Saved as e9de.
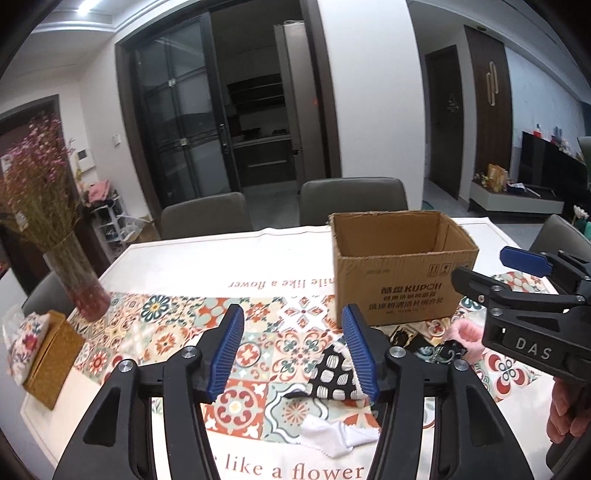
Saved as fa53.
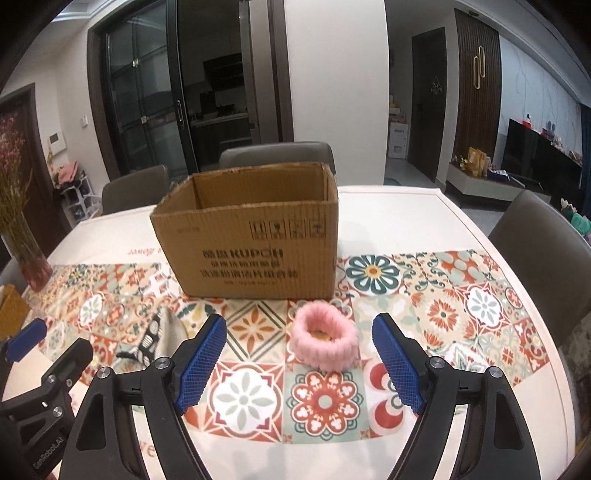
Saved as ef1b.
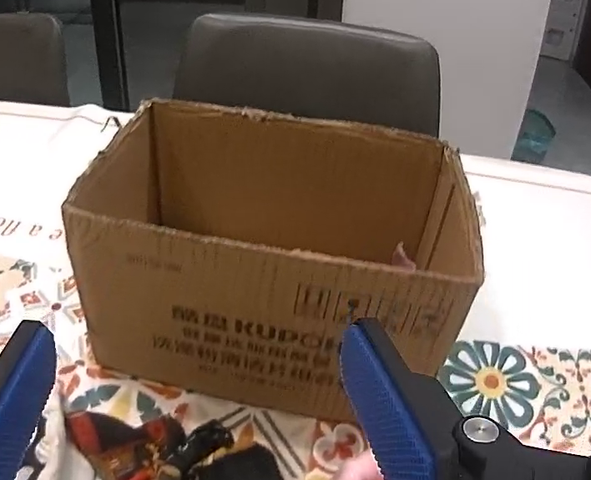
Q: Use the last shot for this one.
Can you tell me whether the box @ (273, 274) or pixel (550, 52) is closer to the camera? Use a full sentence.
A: Comparing the box @ (273, 274) with pixel (550, 52), the nearer to the camera is the box @ (273, 274).
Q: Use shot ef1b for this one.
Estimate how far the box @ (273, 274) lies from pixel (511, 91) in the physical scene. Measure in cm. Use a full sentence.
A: The actual distance between pixel (511, 91) and the box @ (273, 274) is close to 137 cm.
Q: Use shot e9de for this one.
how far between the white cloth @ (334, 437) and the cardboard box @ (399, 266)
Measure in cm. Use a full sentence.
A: Measured in 3D, the distance from the white cloth @ (334, 437) to the cardboard box @ (399, 266) is 24 cm.
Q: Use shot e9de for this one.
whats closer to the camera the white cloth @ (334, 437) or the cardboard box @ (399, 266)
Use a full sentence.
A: From the camera's viewpoint, the closer of the white cloth @ (334, 437) and the cardboard box @ (399, 266) is the white cloth.
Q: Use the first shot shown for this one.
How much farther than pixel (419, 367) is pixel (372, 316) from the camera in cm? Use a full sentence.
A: Compared with pixel (419, 367), pixel (372, 316) is farther from the lens by 28 cm.
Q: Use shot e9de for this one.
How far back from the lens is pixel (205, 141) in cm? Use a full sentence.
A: The camera sees pixel (205, 141) at a depth of 141 cm.
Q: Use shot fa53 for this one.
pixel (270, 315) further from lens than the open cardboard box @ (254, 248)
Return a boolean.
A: True
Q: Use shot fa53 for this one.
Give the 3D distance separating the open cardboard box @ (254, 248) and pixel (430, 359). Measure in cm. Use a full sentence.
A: Measured point to point, the open cardboard box @ (254, 248) and pixel (430, 359) are 22 cm apart.
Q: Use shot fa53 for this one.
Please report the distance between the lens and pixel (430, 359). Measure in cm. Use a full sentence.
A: From the lens, pixel (430, 359) is about 7 cm away.
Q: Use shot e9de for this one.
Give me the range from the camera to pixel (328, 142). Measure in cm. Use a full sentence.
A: The camera sees pixel (328, 142) at a depth of 128 cm.
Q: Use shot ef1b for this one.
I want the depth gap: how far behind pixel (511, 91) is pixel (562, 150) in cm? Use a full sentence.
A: The range offset of pixel (562, 150) beyond pixel (511, 91) is 80 cm.
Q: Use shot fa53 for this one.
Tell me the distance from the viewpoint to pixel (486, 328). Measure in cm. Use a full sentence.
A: Pixel (486, 328) has a depth from the camera of 24 cm.
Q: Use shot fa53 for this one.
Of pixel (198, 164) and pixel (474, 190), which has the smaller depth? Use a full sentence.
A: Between pixel (198, 164) and pixel (474, 190), the lens is nearest to pixel (198, 164).
